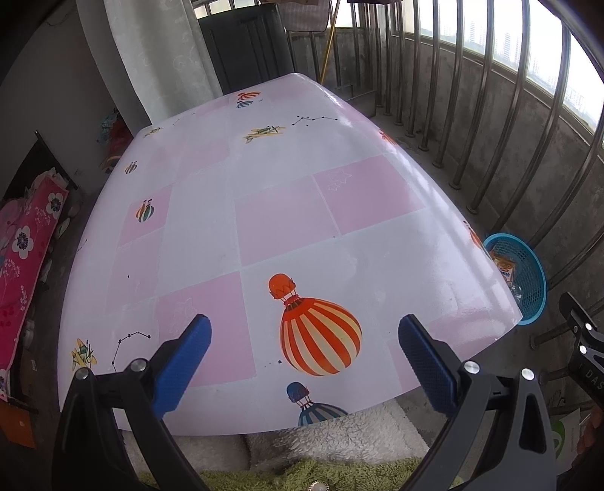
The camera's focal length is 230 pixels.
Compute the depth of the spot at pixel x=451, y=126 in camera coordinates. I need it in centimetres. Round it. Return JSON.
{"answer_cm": 77}
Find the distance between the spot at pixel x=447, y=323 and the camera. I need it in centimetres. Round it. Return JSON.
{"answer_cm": 15}
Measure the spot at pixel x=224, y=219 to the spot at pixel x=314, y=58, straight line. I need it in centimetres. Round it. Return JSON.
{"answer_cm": 157}
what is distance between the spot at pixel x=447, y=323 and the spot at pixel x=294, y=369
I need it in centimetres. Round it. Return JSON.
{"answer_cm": 12}
